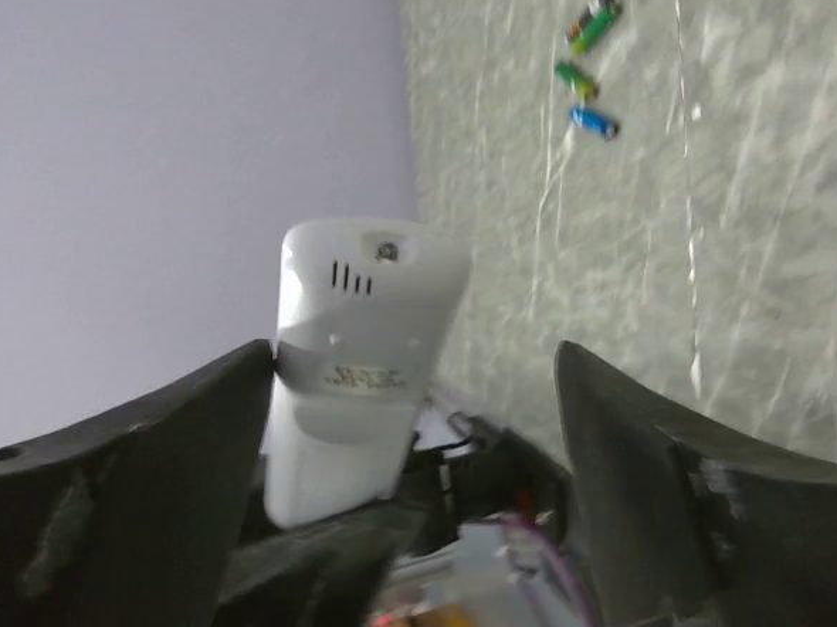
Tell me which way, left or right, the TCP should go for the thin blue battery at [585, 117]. right
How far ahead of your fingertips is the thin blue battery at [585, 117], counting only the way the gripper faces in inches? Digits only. 9.3
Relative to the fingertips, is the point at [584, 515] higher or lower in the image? lower
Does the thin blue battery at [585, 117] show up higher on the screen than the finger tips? yes
